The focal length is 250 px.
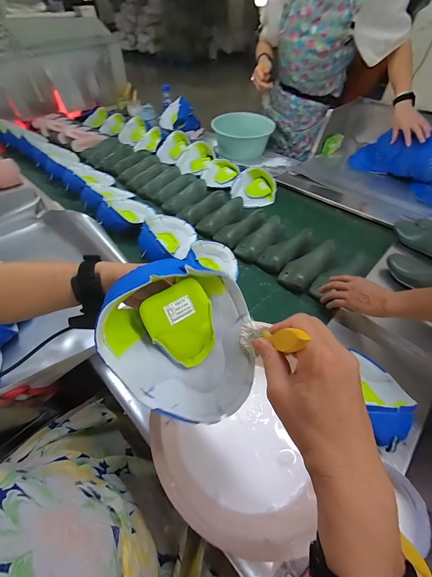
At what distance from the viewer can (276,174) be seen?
1.22 metres

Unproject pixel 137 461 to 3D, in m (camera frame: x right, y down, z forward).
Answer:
(-0.148, 0.325, 0.451)

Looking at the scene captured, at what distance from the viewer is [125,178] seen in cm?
118.3

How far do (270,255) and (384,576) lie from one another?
2.343ft

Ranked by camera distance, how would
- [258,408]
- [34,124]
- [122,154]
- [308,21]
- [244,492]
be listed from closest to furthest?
[244,492] < [258,408] < [308,21] < [122,154] < [34,124]

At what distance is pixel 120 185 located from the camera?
1.20 metres

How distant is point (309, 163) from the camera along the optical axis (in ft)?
4.15

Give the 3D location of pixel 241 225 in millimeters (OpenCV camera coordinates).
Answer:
(89, -218, 880)

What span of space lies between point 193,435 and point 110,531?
0.24m

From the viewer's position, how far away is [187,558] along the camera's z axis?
36.9cm

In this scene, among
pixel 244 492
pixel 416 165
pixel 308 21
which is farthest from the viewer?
pixel 416 165

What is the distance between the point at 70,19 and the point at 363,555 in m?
2.57

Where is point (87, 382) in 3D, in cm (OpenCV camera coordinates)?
(-28.1, 20.6, 52.8)

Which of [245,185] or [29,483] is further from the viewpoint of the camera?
[245,185]

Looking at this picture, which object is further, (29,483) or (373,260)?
(373,260)

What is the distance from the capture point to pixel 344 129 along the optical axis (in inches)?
56.45

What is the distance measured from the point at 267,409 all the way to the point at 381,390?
247mm

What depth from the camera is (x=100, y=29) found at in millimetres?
1714

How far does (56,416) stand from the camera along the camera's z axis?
19.44 inches

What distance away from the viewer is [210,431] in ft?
1.53

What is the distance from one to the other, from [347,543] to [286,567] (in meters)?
0.32

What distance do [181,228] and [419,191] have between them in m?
1.00

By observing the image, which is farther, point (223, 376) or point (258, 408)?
point (258, 408)
